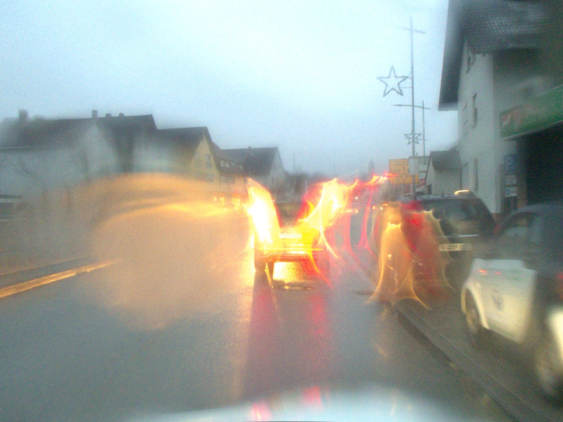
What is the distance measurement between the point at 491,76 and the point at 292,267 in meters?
14.1

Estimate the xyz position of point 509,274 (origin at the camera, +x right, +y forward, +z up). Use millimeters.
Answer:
(2096, 5214, -557)

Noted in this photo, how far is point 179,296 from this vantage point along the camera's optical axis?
9651mm

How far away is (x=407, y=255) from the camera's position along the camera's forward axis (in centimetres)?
916

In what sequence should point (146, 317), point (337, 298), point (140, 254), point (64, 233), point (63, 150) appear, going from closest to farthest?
point (146, 317) < point (337, 298) < point (64, 233) < point (140, 254) < point (63, 150)

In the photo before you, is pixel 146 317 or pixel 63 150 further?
pixel 63 150

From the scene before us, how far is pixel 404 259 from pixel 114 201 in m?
56.2

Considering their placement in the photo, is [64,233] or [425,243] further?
[64,233]

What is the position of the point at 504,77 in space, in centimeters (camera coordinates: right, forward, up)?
(853, 2163, 488)

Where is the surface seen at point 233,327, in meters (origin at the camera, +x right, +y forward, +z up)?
(-0.62, 7.42, -1.44)

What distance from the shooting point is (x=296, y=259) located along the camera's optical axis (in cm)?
1258

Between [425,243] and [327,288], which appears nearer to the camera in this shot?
[425,243]

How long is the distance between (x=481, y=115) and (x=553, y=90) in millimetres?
14165

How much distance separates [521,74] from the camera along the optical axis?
21505 mm

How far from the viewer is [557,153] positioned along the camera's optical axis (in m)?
13.0

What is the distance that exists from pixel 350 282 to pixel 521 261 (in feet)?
21.4

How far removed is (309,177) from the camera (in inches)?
496

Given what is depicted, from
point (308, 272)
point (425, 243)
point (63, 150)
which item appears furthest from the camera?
point (63, 150)

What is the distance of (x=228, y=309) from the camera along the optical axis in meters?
8.54

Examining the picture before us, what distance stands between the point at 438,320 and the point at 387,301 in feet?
5.57

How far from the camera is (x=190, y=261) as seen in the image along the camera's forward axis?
15705mm

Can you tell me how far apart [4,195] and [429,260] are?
53413mm

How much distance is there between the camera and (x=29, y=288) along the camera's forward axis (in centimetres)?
1050
